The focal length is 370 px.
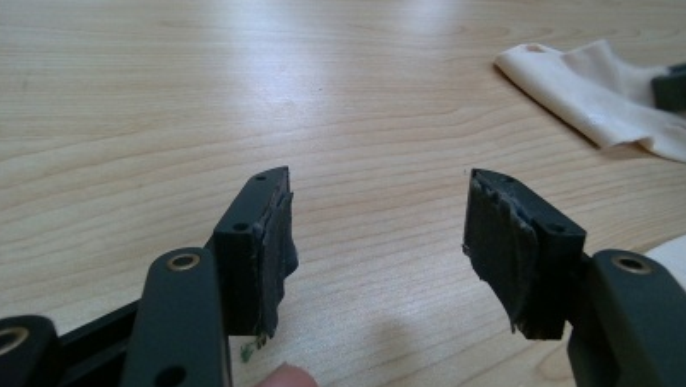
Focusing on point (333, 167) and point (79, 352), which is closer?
point (79, 352)

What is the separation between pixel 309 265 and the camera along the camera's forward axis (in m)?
0.13

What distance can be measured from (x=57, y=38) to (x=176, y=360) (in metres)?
0.21

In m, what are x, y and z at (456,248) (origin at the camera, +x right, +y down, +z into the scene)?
(0.044, 0.021, 0.144)

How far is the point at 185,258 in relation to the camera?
69 mm

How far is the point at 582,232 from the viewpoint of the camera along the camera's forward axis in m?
0.07

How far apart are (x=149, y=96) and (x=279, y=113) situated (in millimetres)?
59

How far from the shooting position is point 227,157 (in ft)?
0.50

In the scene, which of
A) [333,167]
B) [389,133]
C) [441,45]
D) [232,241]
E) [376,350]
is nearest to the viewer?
[232,241]

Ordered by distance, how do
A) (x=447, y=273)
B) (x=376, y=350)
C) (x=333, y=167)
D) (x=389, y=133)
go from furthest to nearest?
(x=389, y=133) → (x=333, y=167) → (x=447, y=273) → (x=376, y=350)

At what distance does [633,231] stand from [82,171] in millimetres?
234

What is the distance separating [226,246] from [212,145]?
96mm

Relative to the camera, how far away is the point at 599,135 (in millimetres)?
210

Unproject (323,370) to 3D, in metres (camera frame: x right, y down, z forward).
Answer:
(-0.006, 0.051, 0.107)

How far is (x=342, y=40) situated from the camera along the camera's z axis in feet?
0.77

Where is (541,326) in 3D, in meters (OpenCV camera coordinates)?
(0.041, 0.027, 0.076)

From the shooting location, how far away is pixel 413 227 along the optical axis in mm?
147

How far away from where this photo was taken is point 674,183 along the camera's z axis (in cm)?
20.2

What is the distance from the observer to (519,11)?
0.34m

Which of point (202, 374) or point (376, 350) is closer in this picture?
point (202, 374)

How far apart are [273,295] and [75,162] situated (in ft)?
0.35

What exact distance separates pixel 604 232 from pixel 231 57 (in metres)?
0.20

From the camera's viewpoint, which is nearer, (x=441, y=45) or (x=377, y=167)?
(x=377, y=167)
